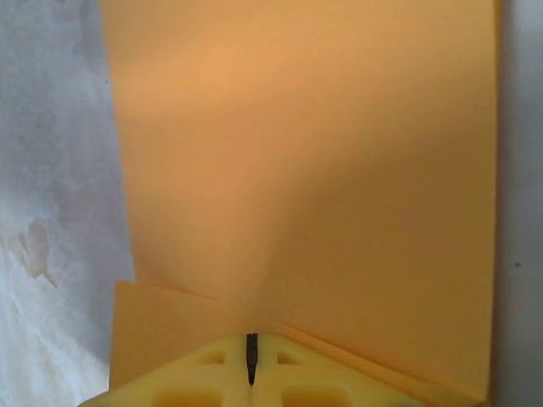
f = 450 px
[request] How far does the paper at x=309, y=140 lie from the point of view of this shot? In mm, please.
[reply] 81 millimetres
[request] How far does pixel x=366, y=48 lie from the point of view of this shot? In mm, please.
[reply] 70 millimetres
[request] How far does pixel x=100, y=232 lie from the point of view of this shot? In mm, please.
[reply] 147 millimetres
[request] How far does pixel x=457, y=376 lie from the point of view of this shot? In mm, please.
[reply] 68 millimetres
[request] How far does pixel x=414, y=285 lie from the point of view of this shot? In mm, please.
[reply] 71 millimetres
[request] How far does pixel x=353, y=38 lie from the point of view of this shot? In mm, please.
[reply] 71 millimetres
